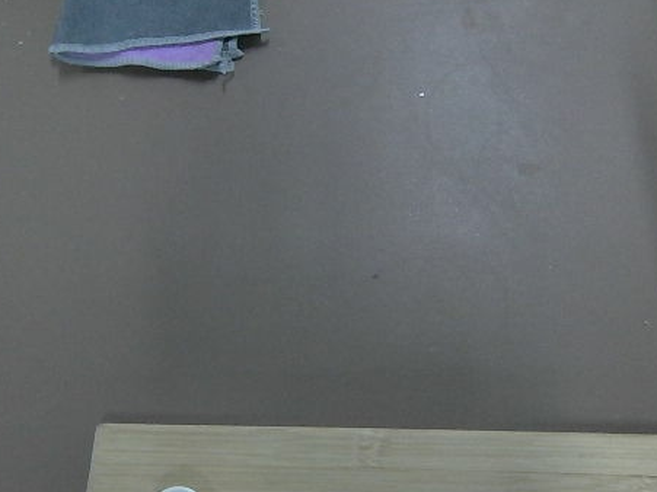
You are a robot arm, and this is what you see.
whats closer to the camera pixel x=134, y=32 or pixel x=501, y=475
Pixel x=501, y=475.
